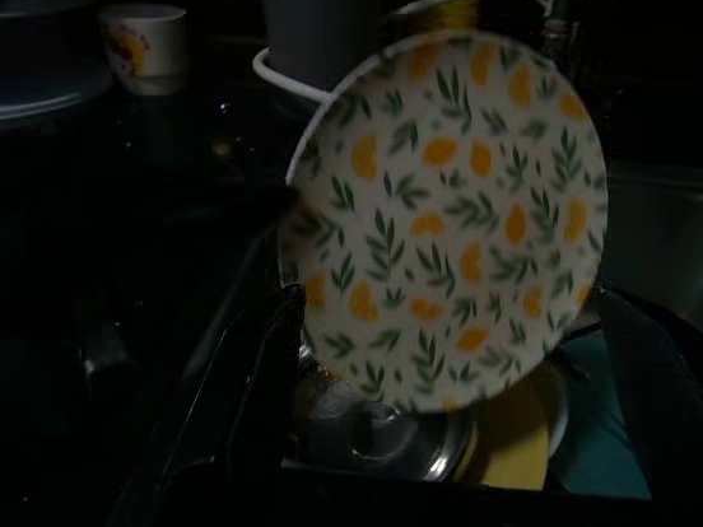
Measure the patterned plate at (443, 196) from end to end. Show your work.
Physical span ≈ 19.1 cm
Edge pixels: (443, 32), (443, 407)
Span in the image = 407 - 32 = 375 px
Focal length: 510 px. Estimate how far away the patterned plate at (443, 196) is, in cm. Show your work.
Depth = focal length × physical span / span in the image = 510 × 19.1 / 375 = 26.0 cm
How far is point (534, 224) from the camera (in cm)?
27.6
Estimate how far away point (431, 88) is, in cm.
23.8
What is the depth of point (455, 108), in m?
0.24
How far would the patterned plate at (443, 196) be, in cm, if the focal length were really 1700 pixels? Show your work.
Depth = focal length × physical span / span in the image = 1700 × 19.1 / 375 = 86.6 cm
